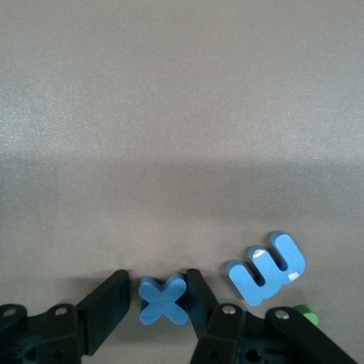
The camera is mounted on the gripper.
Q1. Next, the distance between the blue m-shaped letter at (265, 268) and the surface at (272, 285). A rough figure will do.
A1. approximately 1cm

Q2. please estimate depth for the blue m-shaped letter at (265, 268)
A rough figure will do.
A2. approximately 15cm

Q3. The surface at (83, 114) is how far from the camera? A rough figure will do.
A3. approximately 14cm

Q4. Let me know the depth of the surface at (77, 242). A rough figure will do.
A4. approximately 15cm

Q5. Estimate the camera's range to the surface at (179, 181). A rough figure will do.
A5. approximately 15cm

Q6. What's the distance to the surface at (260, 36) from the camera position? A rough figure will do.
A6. approximately 15cm

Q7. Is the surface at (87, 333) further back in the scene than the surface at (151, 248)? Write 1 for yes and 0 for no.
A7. 0

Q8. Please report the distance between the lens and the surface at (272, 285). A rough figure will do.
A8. approximately 15cm

